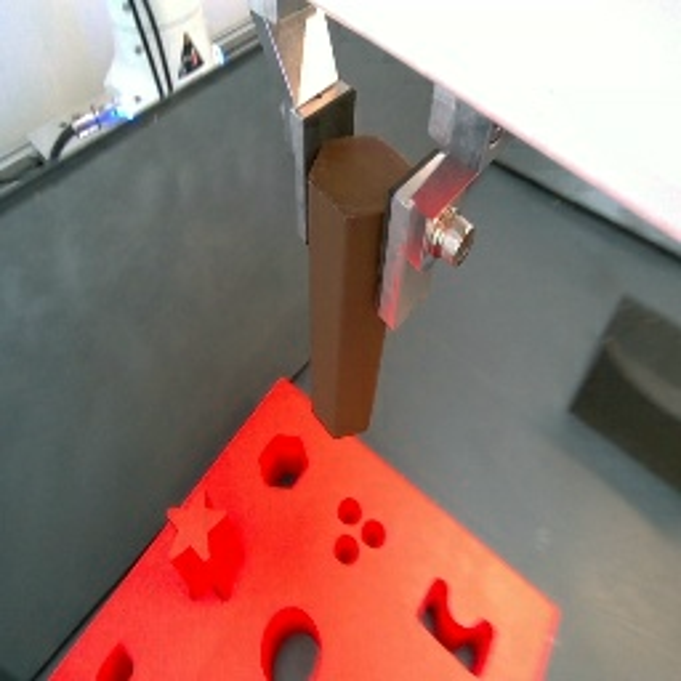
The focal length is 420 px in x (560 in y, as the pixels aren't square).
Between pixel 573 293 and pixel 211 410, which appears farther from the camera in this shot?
pixel 573 293

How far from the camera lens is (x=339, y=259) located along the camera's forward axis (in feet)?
0.43

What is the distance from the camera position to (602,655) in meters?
0.29

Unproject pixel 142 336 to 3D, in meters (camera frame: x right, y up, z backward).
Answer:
(-0.151, 0.004, -0.331)

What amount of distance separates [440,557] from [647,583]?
17.1 cm

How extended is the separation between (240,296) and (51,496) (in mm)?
182

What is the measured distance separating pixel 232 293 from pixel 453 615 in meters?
0.26

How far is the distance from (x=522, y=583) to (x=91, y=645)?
0.894 feet

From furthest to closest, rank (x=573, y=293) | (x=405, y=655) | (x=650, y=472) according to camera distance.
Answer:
(x=573, y=293)
(x=650, y=472)
(x=405, y=655)

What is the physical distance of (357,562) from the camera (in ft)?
0.90

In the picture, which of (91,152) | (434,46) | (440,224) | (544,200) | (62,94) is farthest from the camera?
(62,94)

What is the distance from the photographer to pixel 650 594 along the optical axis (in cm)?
30.6

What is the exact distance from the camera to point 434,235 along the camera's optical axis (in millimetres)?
107

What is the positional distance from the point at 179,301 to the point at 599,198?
0.49 m

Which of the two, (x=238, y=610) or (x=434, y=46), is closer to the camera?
(x=434, y=46)

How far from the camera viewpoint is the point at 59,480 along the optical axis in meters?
0.30

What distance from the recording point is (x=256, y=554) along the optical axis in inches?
11.03

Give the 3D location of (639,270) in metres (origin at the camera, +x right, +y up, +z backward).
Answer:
(0.349, 0.063, -0.469)

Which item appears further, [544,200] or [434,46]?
[544,200]

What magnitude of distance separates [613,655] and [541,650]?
8.5 cm

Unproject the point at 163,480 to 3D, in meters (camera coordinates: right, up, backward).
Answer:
(-0.137, -0.083, -0.337)

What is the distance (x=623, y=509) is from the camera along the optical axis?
1.106 feet

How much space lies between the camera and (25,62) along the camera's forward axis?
0.66m
